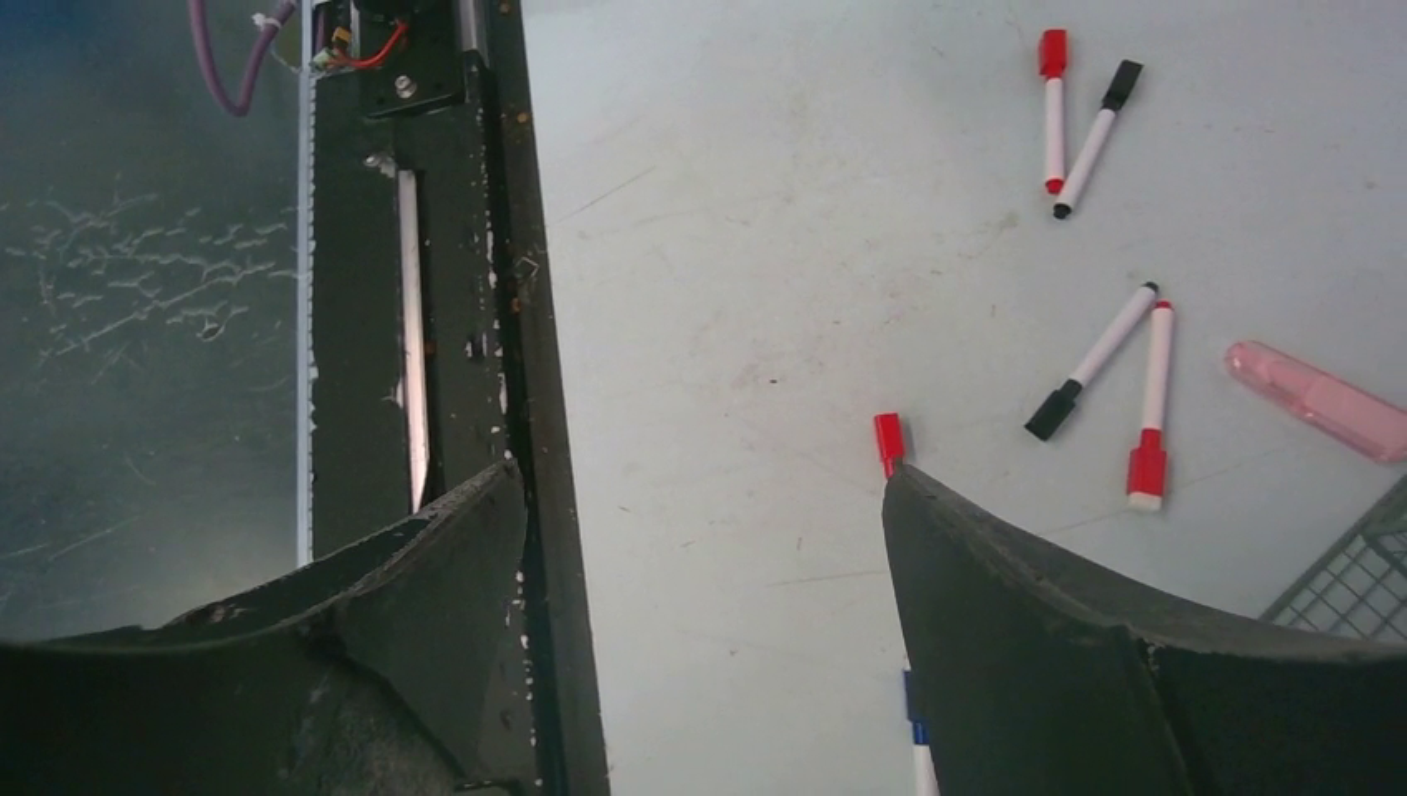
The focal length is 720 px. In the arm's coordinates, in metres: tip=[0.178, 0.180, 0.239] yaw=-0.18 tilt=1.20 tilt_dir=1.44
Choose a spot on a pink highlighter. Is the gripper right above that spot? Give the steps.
Pink highlighter: at (1326, 402)
Going straight down, the gripper lands at: (760, 565)
Error right in the picture ≈ 0.276 m
Error up in the picture ≈ 0.073 m
Picture right, in the arm's axes = (cos(yaw), sin(yaw)) = (cos(-0.18), sin(-0.18)) = (0.984, -0.179)
Picture up, in the arm's axes = (-sin(yaw), cos(yaw)) = (0.179, 0.984)
Move = error right × picture right + error up × picture up = 0.276 × (0.984, -0.179) + 0.073 × (0.179, 0.984) = (0.285, 0.022) m
Goal = tip + move = (0.178, 0.180) + (0.285, 0.022) = (0.463, 0.202) m
Distance to move = √(0.285² + 0.022²) = 0.286 m
Lined up (within 0.02 m)? 0.286 ≥ 0.02, so no
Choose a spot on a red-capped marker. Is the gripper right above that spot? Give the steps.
Red-capped marker: at (1150, 456)
Going straight down, the gripper lands at: (760, 565)
Error right in the picture ≈ 0.192 m
Error up in the picture ≈ 0.049 m
Picture right, in the arm's axes = (cos(yaw), sin(yaw)) = (cos(-0.18), sin(-0.18)) = (0.984, -0.179)
Picture up, in the arm's axes = (-sin(yaw), cos(yaw)) = (0.179, 0.984)
Move = error right × picture right + error up × picture up = 0.192 × (0.984, -0.179) + 0.049 × (0.179, 0.984) = (0.198, 0.014) m
Goal = tip + move = (0.178, 0.180) + (0.198, 0.014) = (0.376, 0.194) m
Distance to move = √(0.198² + 0.014²) = 0.198 m
Lined up (within 0.02 m)? 0.198 ≥ 0.02, so no
